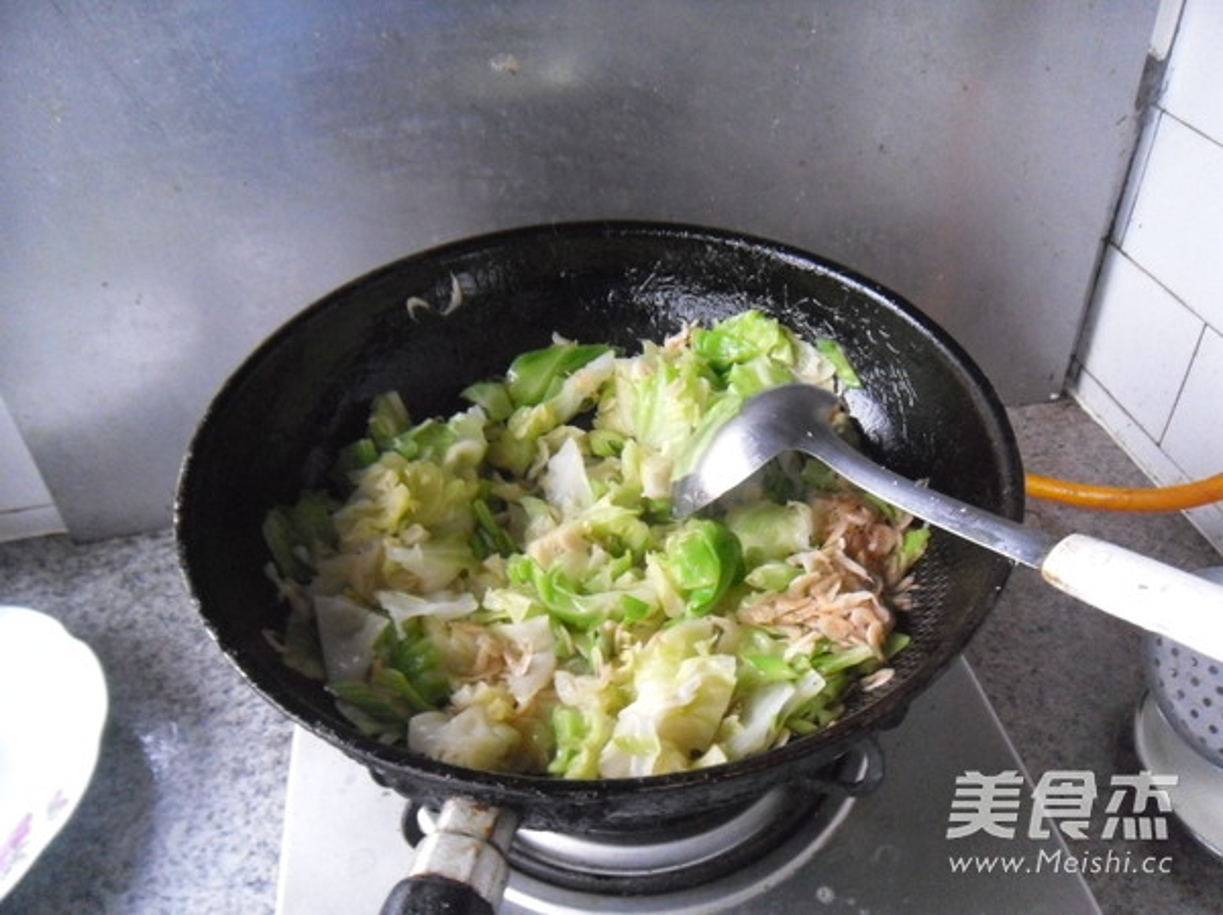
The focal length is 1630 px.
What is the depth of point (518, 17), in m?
0.670
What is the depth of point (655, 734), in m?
0.553
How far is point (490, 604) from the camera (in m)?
0.614
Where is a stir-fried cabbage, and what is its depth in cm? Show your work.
Location: (590, 569)
Edges: (278, 587), (920, 545)
Size in the image = √((920 - 278)² + (587 - 545)²) = 643 px
Physical size ≈ 24.3 cm
Distance from the camera = focal length × physical size / size in the image = 1630 × 24.3 / 643 = 61.6 cm
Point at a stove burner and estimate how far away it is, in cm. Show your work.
Location: (681, 840)
Edges: (408, 840), (877, 779)
Size in the image = √((877 - 408)² + (840 - 779)²) = 473 px
Physical size ≈ 17.3 cm
Distance from the camera = focal length × physical size / size in the image = 1630 × 17.3 / 473 = 59.6 cm
